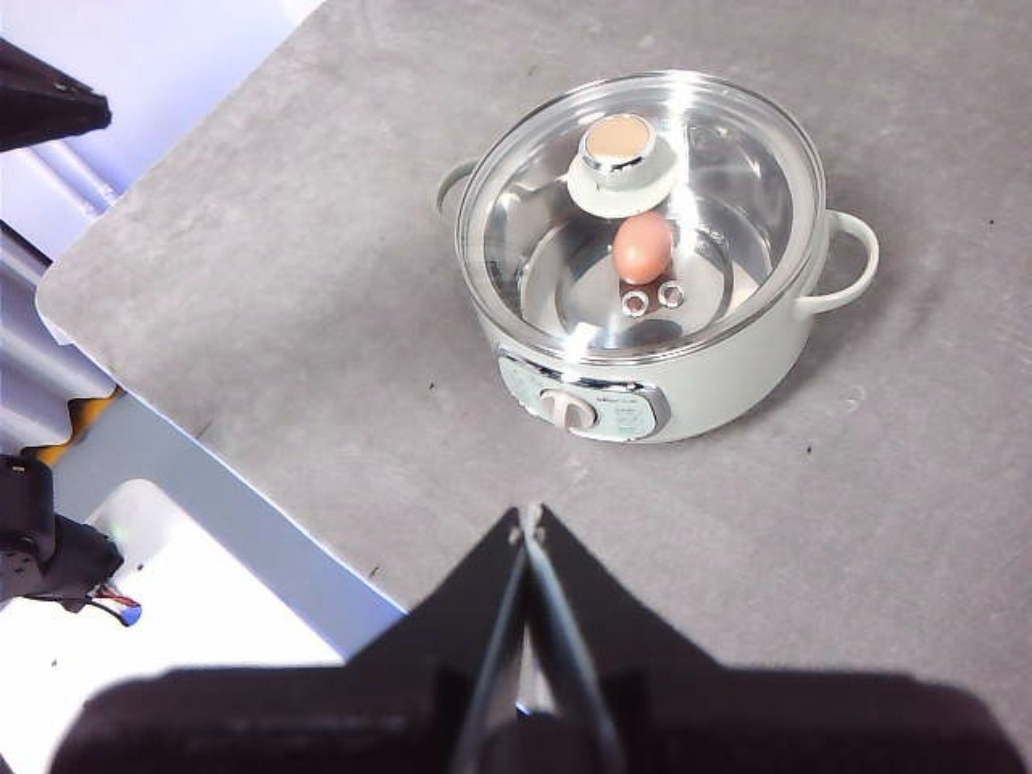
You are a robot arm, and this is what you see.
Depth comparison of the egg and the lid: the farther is the egg.
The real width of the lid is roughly 0.239 m.
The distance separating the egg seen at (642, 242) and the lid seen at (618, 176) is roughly 0.095 m.
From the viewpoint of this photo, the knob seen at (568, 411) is 0.468 m away.
